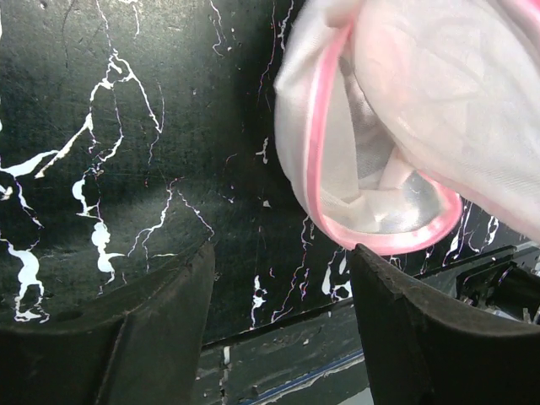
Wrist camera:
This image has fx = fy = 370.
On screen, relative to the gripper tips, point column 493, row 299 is lower.
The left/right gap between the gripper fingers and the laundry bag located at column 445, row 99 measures 7.7 cm right.
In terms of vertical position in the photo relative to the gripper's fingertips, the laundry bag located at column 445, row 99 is further up.
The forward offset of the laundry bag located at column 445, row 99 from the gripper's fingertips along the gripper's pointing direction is 6.6 cm.
